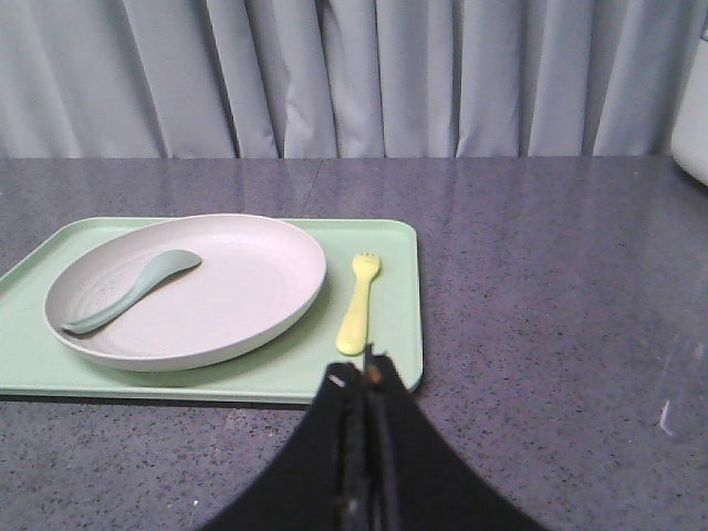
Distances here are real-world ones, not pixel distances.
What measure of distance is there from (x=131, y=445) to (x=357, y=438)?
303mm

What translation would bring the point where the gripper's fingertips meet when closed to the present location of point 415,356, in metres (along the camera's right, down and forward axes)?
(0.044, 0.044, 0.280)

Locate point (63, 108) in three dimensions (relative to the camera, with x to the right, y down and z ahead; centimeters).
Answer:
(-42.2, -21.2, 80.9)

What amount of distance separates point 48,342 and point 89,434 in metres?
0.117

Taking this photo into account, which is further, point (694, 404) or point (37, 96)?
point (37, 96)

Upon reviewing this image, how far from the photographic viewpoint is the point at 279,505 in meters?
0.066

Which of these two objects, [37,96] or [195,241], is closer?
[195,241]

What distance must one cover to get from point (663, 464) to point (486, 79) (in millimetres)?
558

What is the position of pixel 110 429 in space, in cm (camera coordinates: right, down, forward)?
(-15.5, 11.4, 35.5)

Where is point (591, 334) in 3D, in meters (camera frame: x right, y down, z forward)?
(0.186, 0.063, 0.423)

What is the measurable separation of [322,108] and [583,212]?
15.03 inches

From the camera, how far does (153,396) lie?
365mm

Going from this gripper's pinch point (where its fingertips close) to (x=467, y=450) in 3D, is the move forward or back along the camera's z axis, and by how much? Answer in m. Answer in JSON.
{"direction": "forward", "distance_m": 0.214}

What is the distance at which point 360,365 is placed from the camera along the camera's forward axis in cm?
39.3

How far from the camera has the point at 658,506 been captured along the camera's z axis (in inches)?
11.58

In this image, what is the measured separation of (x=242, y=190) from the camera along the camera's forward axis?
2.322ft

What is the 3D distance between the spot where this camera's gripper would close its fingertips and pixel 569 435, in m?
0.270

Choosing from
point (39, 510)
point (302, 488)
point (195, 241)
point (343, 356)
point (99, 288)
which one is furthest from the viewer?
point (195, 241)

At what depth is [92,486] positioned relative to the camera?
31.7 cm

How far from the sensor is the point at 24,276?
1.716 ft

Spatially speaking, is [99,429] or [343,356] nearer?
[99,429]

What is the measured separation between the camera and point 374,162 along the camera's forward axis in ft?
2.585

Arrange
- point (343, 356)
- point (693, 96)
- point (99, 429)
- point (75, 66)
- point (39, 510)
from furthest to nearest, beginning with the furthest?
1. point (75, 66)
2. point (693, 96)
3. point (343, 356)
4. point (99, 429)
5. point (39, 510)

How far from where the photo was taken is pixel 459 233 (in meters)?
0.579

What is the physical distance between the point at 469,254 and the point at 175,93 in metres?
0.493

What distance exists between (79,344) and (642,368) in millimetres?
410

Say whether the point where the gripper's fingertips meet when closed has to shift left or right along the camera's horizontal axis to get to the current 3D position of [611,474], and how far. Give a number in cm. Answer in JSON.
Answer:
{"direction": "right", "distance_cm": 14.6}
